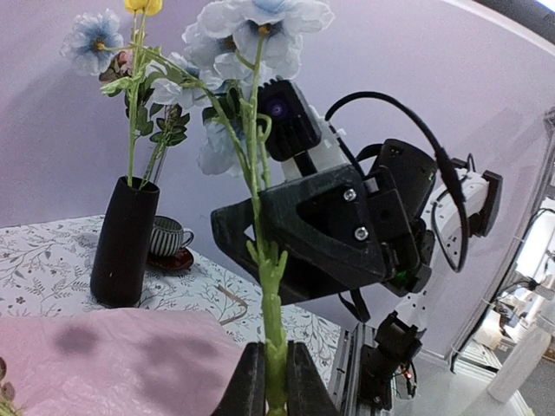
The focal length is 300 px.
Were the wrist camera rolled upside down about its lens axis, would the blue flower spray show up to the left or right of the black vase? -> left
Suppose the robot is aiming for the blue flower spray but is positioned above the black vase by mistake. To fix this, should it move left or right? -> right
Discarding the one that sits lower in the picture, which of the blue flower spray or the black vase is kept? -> the blue flower spray
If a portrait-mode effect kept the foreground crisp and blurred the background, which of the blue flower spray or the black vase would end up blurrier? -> the black vase
